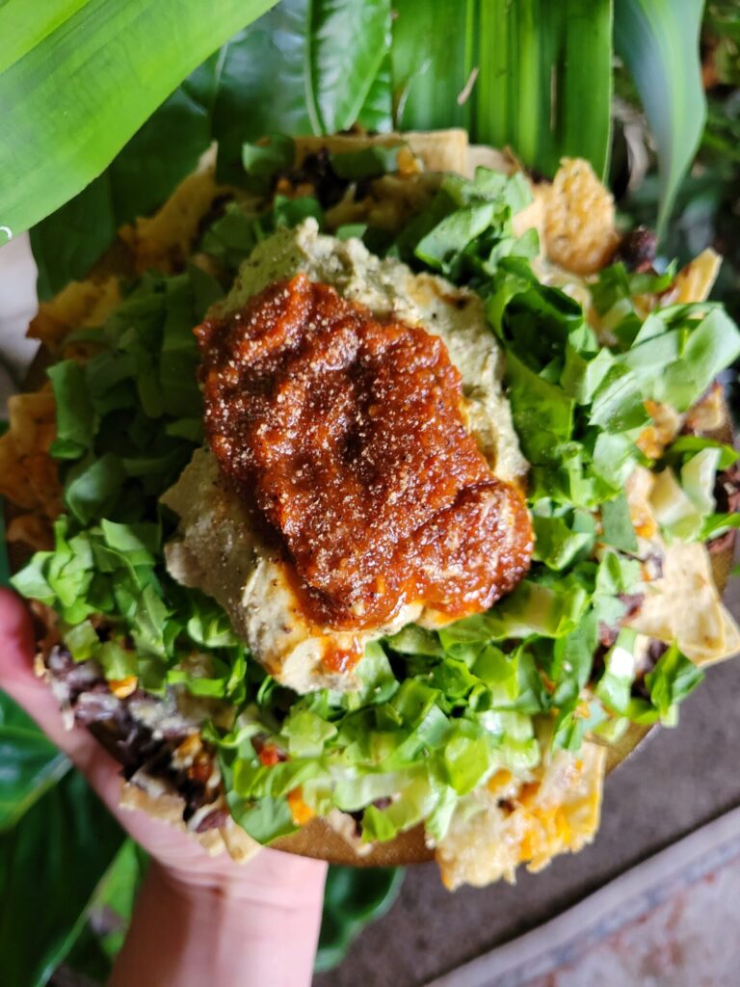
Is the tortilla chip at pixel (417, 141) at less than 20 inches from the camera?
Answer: yep
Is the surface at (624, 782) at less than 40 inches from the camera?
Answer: yep
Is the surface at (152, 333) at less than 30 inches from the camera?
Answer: yep
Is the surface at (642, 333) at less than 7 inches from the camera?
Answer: nope
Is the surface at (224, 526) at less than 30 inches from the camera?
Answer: yep
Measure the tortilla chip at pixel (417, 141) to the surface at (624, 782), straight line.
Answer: approximately 286 millimetres
